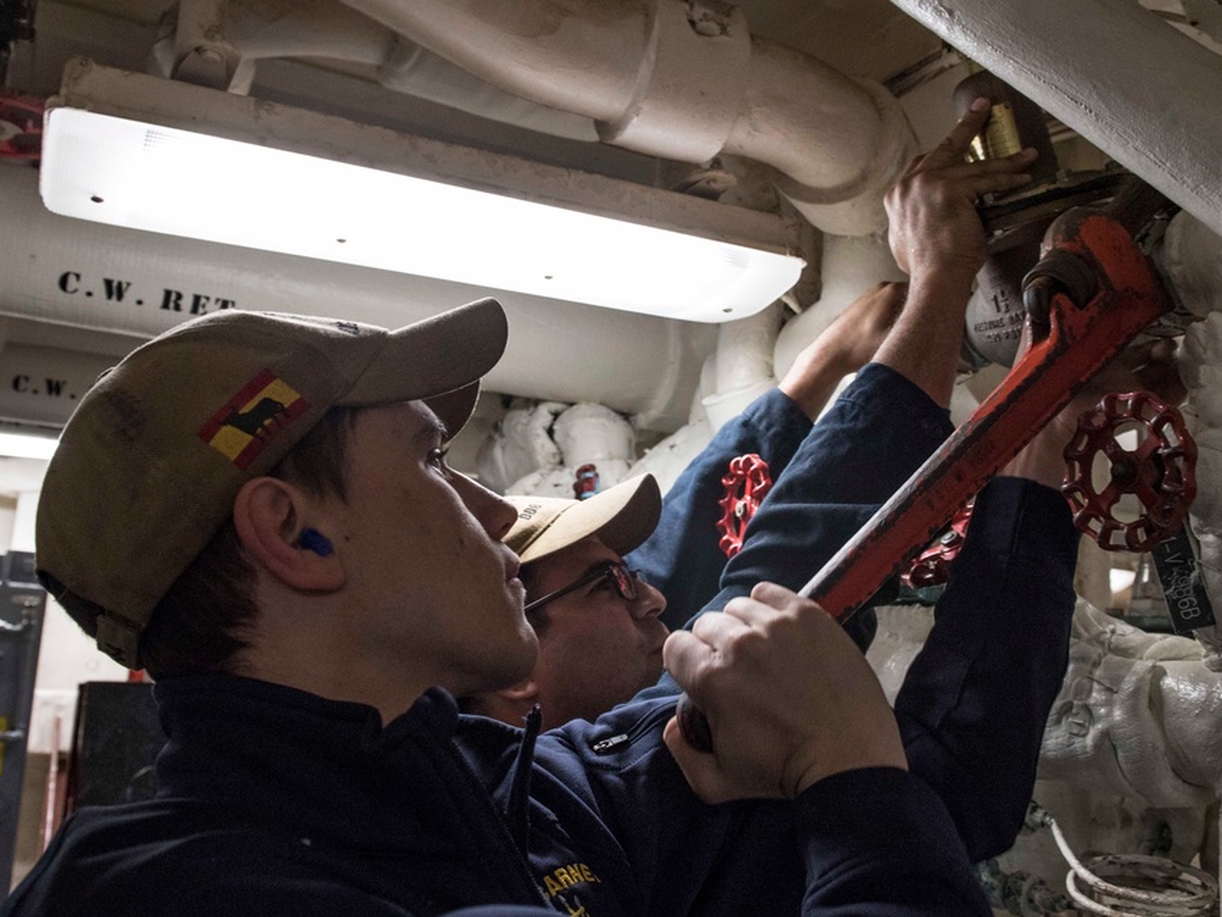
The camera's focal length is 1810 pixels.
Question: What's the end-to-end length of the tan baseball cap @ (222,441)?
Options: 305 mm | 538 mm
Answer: 305 mm

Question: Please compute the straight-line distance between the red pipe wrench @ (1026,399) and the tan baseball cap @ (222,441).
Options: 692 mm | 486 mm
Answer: 486 mm

